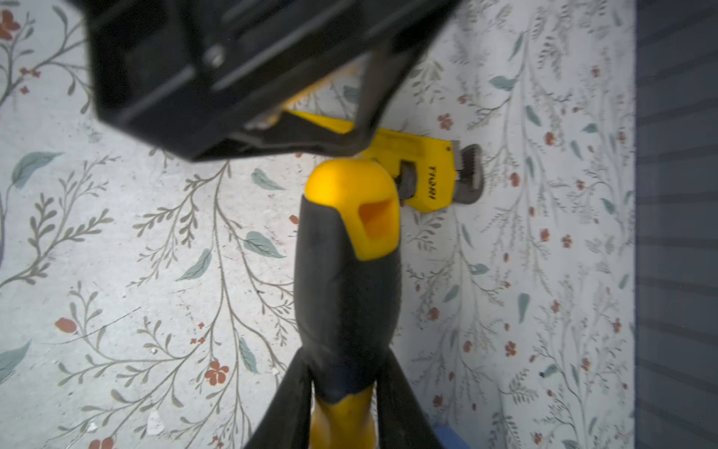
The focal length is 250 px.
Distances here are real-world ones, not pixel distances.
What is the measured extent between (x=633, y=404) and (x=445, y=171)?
17.11 inches

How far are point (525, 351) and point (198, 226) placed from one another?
0.347m

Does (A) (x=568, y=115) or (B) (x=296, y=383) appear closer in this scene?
(B) (x=296, y=383)

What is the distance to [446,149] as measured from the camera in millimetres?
224

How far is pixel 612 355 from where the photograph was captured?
13.05 inches

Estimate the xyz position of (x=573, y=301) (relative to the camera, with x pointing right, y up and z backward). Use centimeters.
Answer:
(28.0, -9.4, -30.7)

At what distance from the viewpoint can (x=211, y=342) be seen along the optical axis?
0.178 metres

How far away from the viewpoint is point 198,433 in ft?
0.571

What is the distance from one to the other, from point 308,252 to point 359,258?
1.3cm

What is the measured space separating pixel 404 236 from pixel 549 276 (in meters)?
0.200

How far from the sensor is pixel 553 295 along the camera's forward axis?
0.970ft

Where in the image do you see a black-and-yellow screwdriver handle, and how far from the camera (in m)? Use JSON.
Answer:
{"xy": [345, 272], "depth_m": 0.061}

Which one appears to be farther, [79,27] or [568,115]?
[568,115]

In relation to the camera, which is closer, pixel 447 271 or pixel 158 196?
pixel 158 196

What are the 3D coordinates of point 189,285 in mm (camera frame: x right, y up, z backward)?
(-108, -43, -174)

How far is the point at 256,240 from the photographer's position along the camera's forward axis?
0.618ft

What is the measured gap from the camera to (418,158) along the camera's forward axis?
21.5 centimetres

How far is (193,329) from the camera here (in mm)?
174
